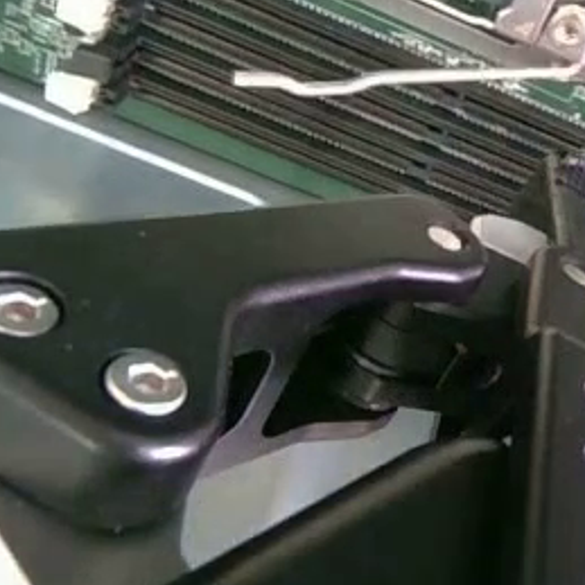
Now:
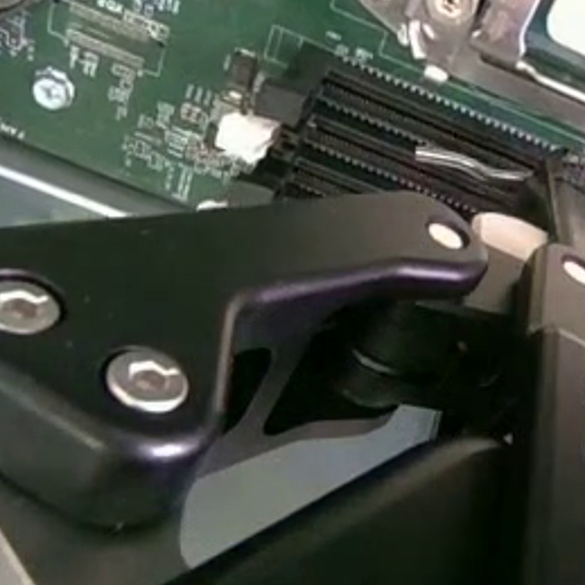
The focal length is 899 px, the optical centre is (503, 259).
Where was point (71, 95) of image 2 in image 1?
out of view
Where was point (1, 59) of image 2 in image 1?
out of view
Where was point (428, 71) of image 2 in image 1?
out of view
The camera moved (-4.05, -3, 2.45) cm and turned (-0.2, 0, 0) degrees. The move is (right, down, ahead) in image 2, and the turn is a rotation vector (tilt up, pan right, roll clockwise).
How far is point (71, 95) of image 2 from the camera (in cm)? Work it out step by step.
Same point in image 1: out of view, so can't triangulate
Depth ≈ 17.4 cm
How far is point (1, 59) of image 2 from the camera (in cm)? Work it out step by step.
Same point in image 1: out of view, so can't triangulate
Depth ≈ 17.1 cm
